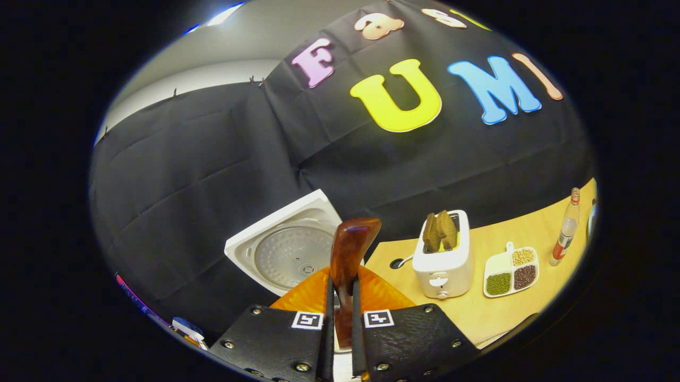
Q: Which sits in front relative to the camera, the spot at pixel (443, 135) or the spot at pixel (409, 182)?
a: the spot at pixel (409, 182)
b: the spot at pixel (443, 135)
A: b
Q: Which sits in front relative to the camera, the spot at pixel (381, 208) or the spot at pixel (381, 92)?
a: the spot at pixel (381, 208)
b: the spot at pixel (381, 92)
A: b
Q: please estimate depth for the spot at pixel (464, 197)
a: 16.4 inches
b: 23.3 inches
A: b
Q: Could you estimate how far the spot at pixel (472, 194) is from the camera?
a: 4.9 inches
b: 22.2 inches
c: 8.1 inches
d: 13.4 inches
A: b
